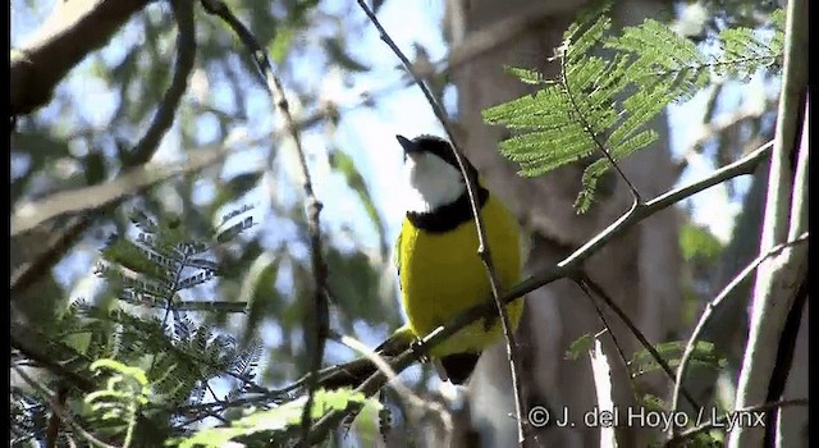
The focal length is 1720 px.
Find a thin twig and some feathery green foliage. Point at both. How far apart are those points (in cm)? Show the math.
Thin twig: at (549, 277), depth: about 80.7 cm
Feathery green foliage: at (617, 92), depth: about 82.6 cm
Gap across the image: about 9.5 cm
Depth gap = 82.6 - 80.7 = 1.9 cm
Distance = sqrt(gap across the image^2 + depth gap^2) = sqrt(9.5^2 + 1.9^2) = 9.7 cm
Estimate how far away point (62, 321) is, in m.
0.81
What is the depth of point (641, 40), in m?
0.81
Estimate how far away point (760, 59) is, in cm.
81.0
